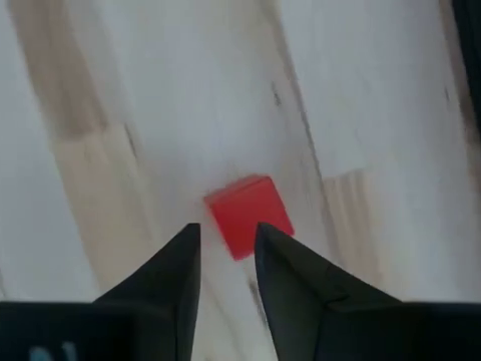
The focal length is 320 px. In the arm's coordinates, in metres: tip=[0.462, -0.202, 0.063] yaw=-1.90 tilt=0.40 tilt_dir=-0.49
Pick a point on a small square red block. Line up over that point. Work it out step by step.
Small square red block: at (249, 215)
Going straight down, the gripper lands at: (206, 221)
Offset right in the image ≈ 0.016 m
Offset up in the image ≈ 0.005 m
Image right, in the arm's axes = (cos(yaw), sin(yaw)) = (cos(-1.90), sin(-1.90)) = (-0.323, -0.946)
Image up, in the arm's axes = (-sin(yaw), cos(yaw)) = (0.946, -0.323)
Move = offset right · image right + offset up · image up = 0.016 · (-0.323, -0.946) + 0.005 · (0.946, -0.323) = (0.000, -0.017) m
Target = tip + move = (0.462, -0.202) + (0.000, -0.017) = (0.462, -0.219) m
Length of the move = √(0.000² + (-0.017)²) = 0.017 m
Already lined up (within 0.02 m)? 0.017 < 0.02, so yes
